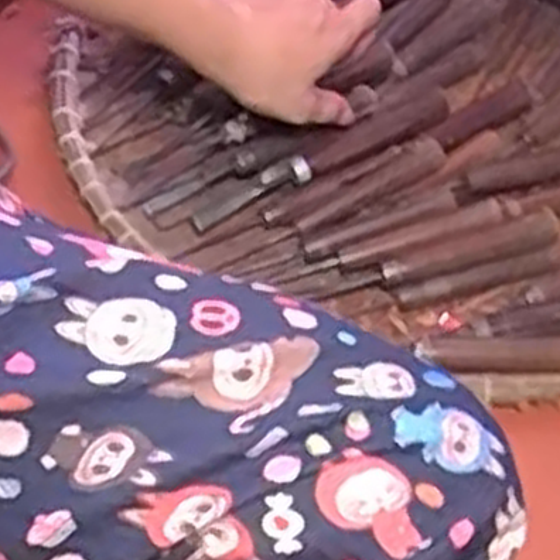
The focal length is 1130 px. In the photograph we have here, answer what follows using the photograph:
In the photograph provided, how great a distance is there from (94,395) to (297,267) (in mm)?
255

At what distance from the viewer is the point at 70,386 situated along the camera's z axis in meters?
0.455

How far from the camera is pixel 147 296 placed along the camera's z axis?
0.484m

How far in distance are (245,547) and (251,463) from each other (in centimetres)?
3.6

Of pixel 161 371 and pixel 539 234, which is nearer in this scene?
pixel 161 371

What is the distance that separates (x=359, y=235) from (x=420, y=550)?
0.266 meters

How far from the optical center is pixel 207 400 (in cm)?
46.4

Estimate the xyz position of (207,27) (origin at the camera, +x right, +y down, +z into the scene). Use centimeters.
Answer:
(-3.7, -13.0, 59.0)

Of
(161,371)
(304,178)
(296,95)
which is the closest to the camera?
(161,371)

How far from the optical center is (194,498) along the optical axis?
0.448m

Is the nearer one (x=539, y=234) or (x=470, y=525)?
(x=470, y=525)

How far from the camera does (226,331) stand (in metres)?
0.480

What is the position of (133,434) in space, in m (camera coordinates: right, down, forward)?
(-0.059, 0.062, 0.453)

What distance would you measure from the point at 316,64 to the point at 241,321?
22.2cm

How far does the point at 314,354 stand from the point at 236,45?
0.204 metres

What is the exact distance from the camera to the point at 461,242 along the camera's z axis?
2.210 feet

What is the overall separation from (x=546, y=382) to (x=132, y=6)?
302mm

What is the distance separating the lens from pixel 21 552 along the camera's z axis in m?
0.440

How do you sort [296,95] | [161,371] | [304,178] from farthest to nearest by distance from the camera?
1. [304,178]
2. [296,95]
3. [161,371]

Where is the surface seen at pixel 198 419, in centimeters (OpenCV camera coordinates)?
(-3.3, 5.7, 45.7)

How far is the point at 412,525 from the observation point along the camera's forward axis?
0.460 metres

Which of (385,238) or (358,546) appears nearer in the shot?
(358,546)

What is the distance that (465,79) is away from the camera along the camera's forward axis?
807mm
